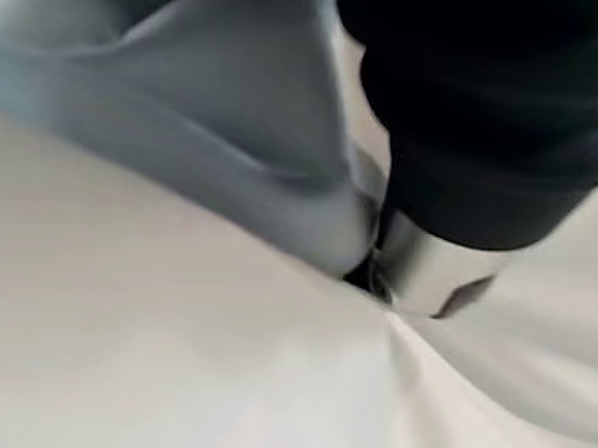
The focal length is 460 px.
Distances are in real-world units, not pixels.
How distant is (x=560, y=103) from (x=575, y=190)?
25 mm

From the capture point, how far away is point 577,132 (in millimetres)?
79

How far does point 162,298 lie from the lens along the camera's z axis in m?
0.119

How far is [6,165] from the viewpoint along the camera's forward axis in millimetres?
119

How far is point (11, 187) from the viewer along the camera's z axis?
4.59 inches

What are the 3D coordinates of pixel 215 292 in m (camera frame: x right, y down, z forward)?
(-0.023, 0.019, 0.125)

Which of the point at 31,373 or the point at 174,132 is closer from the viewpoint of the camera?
the point at 31,373

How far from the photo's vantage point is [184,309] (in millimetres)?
121

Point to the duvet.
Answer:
[229,107]

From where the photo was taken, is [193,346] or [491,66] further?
[193,346]

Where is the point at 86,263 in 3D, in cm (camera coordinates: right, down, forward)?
(-5.3, 1.0, 11.5)

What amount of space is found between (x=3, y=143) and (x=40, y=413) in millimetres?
70

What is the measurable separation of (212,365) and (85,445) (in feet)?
0.109

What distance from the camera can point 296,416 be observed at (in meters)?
0.130

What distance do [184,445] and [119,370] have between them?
0.077 feet

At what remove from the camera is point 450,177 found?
0.091 m

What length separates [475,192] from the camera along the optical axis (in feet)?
0.307

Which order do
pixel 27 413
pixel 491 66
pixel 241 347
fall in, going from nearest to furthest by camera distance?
pixel 491 66, pixel 27 413, pixel 241 347
